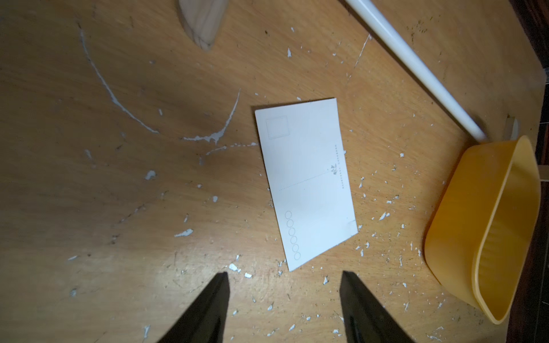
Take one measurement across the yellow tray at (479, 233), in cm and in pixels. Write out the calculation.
Actual size ≈ 22.1 cm
Opposite edges: (460, 298), (507, 141)
Apparent size = √((507 - 460)² + (298 - 141)²) = 164 px
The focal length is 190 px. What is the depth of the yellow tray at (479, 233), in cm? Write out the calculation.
Depth = focal length × actual size / apparent size = 190 × 22.1 / 164 = 25.6 cm
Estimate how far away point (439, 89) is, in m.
0.248
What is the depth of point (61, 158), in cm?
11.2
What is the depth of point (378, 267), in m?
0.244
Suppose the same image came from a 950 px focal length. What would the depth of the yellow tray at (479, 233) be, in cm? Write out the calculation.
Depth = focal length × actual size / apparent size = 950 × 22.1 / 164 = 128.0 cm
